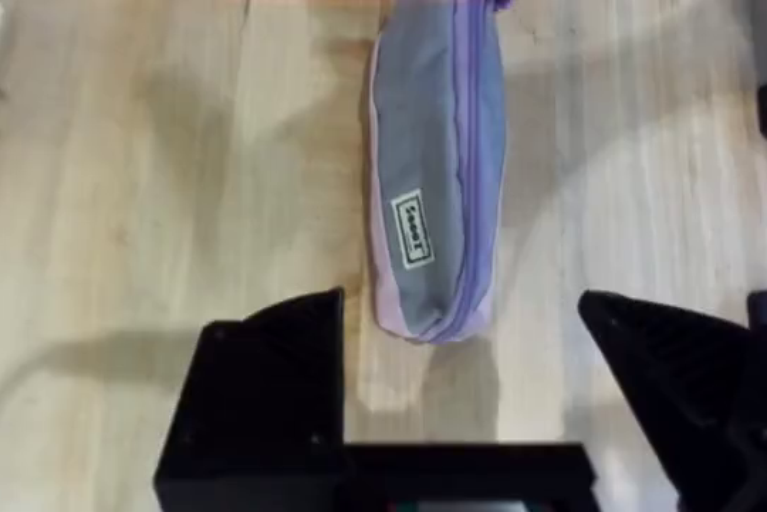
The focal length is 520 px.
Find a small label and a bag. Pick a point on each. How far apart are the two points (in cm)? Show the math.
Small label: pixel (405, 204), depth: about 28.3 cm
Bag: pixel (438, 108), depth: about 26.2 cm
Difference across the image: about 4.8 cm
Depth difference = 28.3 - 26.2 = 2.1 cm
Distance = sqrt(difference across the image^2 + depth difference^2) = sqrt(4.8^2 + 2.1^2) = 5.2 cm
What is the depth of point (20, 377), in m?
0.28
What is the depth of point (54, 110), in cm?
30.9
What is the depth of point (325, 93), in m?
0.35
